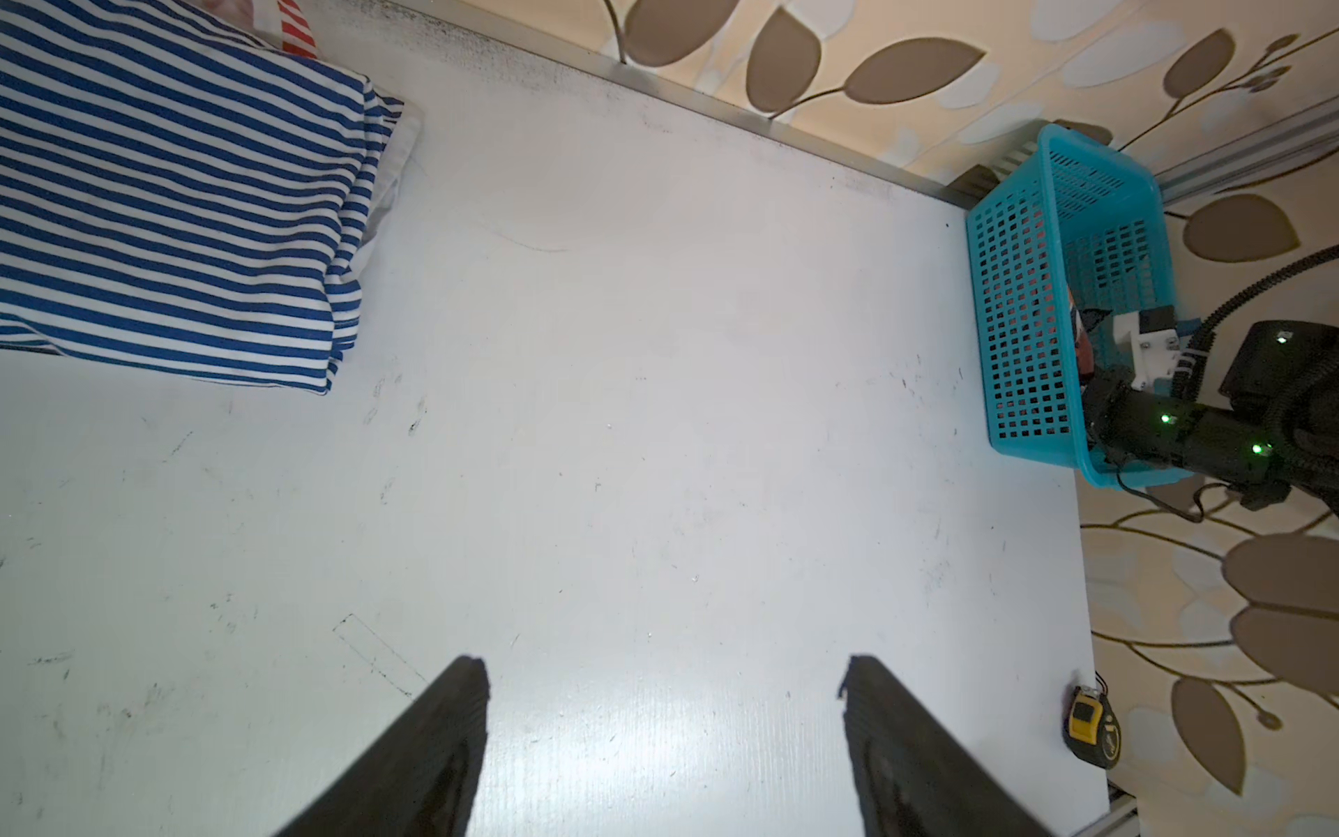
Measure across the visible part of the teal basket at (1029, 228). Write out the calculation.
Actual size: about 24.8 cm
Opposite edges: (976, 317), (1174, 296)
Size in pixels = sqrt((1174 - 976)^2 + (317 - 296)^2) = 199 px
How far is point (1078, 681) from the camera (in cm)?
57.5
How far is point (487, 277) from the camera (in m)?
0.33
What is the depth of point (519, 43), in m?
0.37
